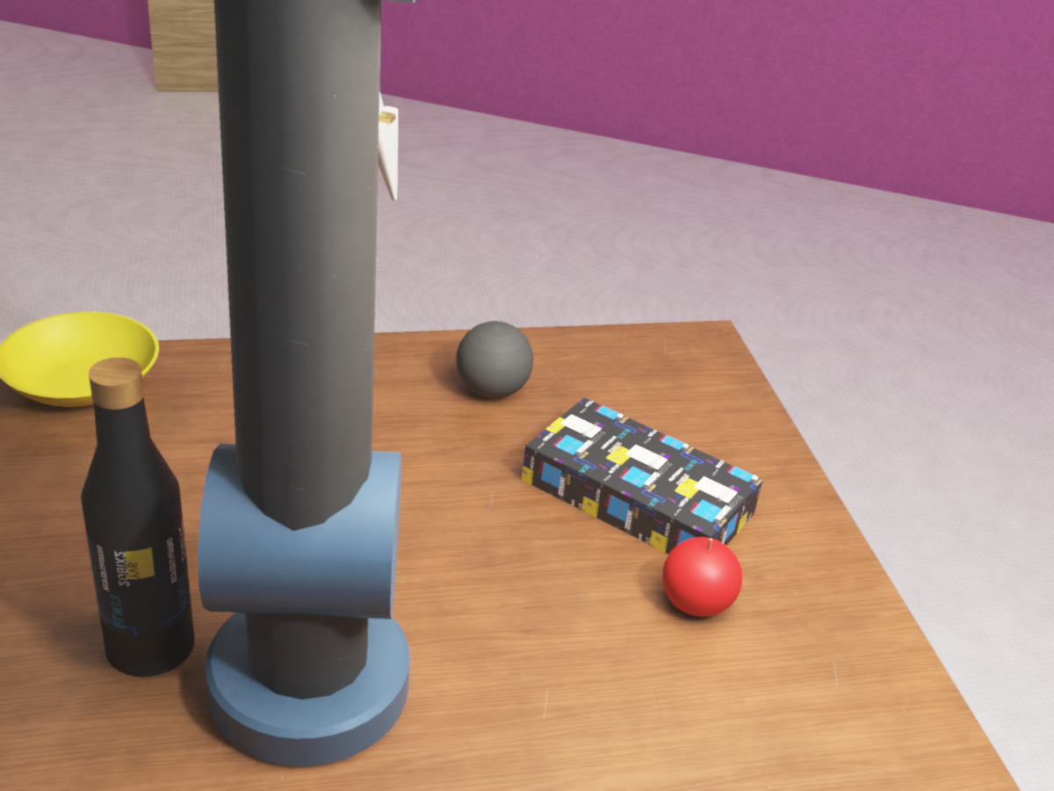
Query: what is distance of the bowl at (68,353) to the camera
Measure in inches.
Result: 44.4 inches
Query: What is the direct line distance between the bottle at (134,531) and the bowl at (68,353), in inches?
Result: 16.6 inches
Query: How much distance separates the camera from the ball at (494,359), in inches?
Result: 43.0 inches
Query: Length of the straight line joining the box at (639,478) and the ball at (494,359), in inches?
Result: 7.1 inches
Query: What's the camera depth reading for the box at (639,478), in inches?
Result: 39.3 inches
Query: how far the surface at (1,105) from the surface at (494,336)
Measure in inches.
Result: 104.4 inches
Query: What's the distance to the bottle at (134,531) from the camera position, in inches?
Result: 30.1 inches
